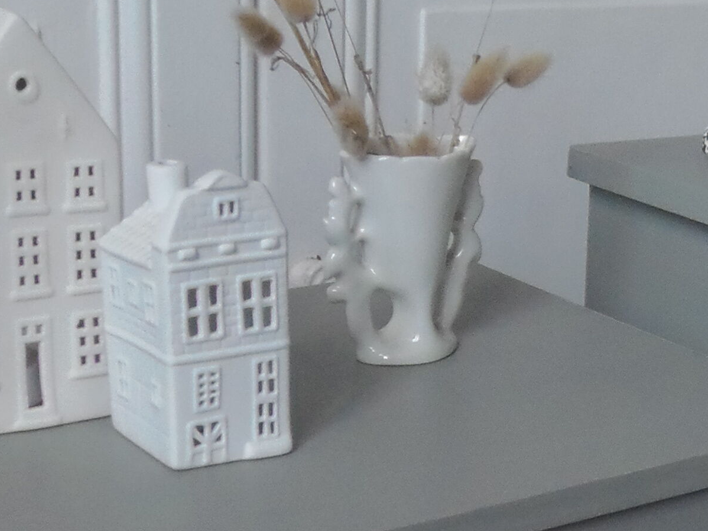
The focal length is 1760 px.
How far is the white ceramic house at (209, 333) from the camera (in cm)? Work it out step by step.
Edge pixels: (176, 161), (183, 468)
Physical size ≈ 14.4 cm
Size in pixels = sqrt((183 - 176)^2 + (468 - 161)^2) = 307 px
Distance = focal length * physical size / size in pixels = 1760 * 14.4 / 307 = 82.6 cm
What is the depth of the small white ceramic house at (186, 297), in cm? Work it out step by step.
Edge pixels: (177, 161), (184, 469)
Physical size ≈ 14.4 cm
Size in pixels = sqrt((184 - 177)^2 + (469 - 161)^2) = 308 px
Distance = focal length * physical size / size in pixels = 1760 * 14.4 / 308 = 82.3 cm
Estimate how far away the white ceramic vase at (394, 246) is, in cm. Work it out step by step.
Edge pixels: (404, 156), (404, 365)
Physical size ≈ 11.6 cm
Size in pixels = 365 - 156 = 209 px
Distance = focal length * physical size / size in pixels = 1760 * 11.6 / 209 = 97.7 cm
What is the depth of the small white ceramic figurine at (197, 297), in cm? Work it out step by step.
Edge pixels: (176, 161), (189, 467)
Physical size ≈ 14.4 cm
Size in pixels = sqrt((189 - 176)^2 + (467 - 161)^2) = 306 px
Distance = focal length * physical size / size in pixels = 1760 * 14.4 / 306 = 82.8 cm
